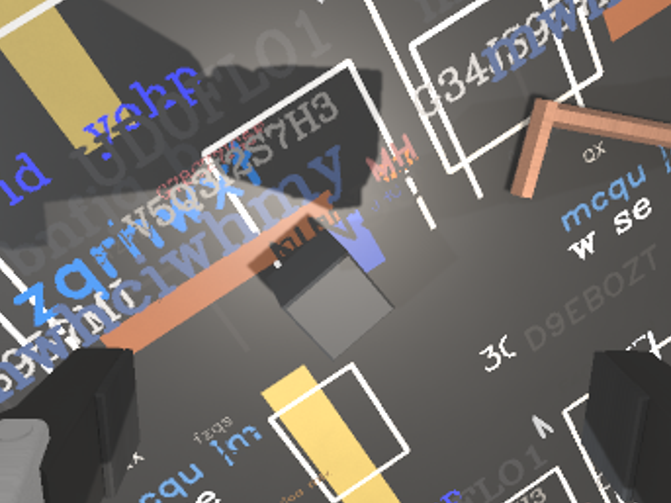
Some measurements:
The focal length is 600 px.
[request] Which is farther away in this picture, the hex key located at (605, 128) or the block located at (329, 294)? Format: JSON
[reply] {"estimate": "hex key"}
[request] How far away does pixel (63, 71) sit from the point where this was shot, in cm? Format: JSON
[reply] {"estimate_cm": 15.5}
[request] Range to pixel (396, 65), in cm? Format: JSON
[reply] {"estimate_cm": 18.2}
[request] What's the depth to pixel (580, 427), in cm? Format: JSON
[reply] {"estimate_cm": 25.6}
